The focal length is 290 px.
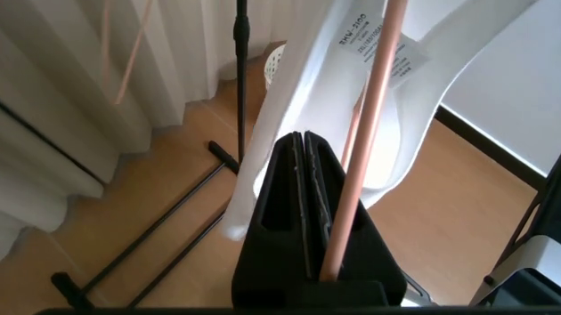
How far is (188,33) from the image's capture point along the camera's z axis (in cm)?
101.5

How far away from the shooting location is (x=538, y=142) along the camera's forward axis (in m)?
1.313

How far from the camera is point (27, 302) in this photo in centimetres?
101.5

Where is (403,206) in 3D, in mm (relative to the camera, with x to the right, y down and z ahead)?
(575, 230, 1346)

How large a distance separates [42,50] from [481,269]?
1.715m

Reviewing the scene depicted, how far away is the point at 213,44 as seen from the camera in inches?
45.53

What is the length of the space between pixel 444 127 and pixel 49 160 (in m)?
1.752

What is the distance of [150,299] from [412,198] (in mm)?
1196

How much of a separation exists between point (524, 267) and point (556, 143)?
133.1cm

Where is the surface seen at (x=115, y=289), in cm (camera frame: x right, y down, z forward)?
(-61.4, 49.2, 106.3)

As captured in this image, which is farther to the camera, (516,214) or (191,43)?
(516,214)

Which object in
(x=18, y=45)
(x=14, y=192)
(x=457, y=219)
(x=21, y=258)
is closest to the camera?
(x=18, y=45)

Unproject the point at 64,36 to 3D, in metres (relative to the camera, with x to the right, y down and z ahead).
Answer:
(-0.536, -0.300, 0.710)

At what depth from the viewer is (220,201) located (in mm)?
1249

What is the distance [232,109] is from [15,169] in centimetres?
86.5

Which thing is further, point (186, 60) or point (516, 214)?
point (516, 214)

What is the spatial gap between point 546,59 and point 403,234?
86.9 centimetres

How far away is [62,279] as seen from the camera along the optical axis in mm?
1042

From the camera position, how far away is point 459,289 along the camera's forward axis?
119.4 cm

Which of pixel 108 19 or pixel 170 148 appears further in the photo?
pixel 170 148

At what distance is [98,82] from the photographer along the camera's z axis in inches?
33.86

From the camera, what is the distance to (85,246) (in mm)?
1113

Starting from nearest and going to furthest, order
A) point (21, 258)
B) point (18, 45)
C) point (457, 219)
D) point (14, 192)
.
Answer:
point (18, 45), point (14, 192), point (21, 258), point (457, 219)
